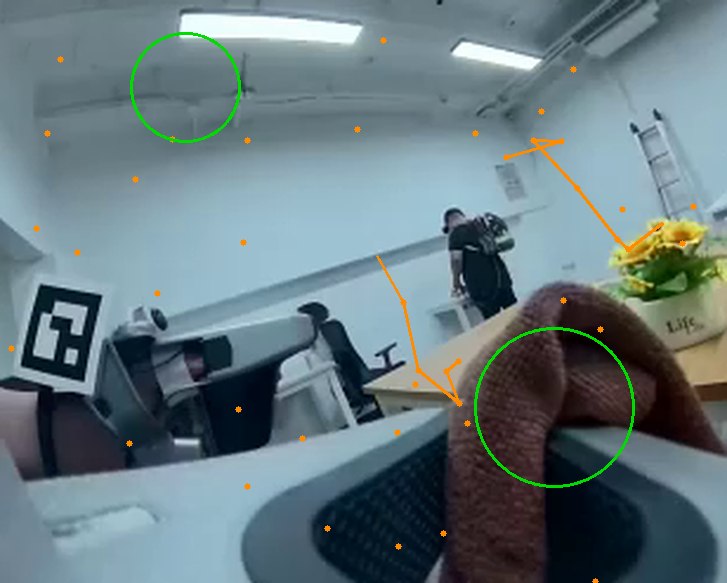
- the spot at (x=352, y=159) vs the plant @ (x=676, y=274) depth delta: 333 centimetres
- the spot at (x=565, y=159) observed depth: 421 centimetres
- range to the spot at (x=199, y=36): 194 centimetres
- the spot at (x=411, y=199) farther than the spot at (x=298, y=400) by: 87 centimetres
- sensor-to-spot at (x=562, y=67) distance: 367 centimetres
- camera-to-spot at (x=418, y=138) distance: 401 centimetres
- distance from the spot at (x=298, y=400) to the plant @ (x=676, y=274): 293 centimetres
